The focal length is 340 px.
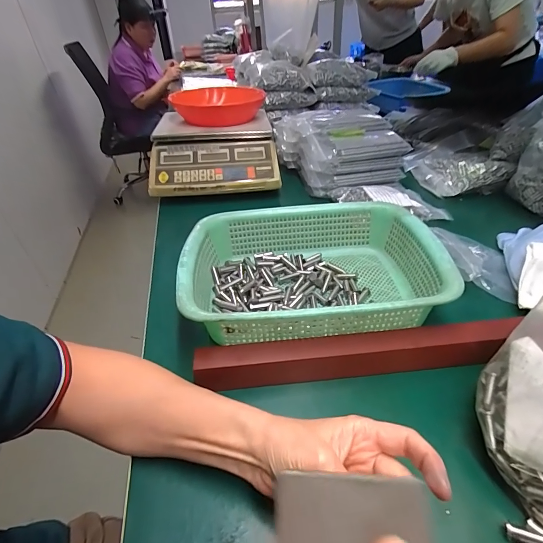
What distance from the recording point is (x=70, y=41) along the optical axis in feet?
5.229

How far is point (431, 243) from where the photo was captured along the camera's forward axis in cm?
39.3

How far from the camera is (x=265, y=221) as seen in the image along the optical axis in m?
0.483

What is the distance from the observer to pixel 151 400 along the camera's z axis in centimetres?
27.4

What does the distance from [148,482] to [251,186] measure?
0.514 metres

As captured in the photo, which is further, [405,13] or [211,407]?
[405,13]

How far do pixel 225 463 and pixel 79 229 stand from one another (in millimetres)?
1907

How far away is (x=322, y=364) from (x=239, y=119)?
578mm

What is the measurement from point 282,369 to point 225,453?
9.8 cm

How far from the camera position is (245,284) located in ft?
1.421

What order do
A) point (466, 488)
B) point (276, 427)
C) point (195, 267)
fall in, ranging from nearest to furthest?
point (276, 427), point (466, 488), point (195, 267)

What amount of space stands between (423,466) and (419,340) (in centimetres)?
15.2

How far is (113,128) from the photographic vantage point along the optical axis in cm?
194.0

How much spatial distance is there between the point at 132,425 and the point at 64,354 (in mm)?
87

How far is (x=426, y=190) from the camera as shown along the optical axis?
70.1cm

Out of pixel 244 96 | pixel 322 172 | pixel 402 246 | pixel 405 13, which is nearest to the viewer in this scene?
pixel 402 246

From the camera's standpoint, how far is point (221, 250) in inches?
18.90

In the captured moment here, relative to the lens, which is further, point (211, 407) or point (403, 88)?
point (403, 88)

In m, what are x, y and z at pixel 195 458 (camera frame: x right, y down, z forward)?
(-0.059, 0.145, 0.264)

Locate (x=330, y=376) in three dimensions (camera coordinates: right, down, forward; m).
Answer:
(0.061, 0.108, 0.346)

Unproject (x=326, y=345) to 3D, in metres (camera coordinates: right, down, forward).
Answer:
(0.055, 0.073, 0.333)

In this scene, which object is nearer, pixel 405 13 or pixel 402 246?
pixel 402 246

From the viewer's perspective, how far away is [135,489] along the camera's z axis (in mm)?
270
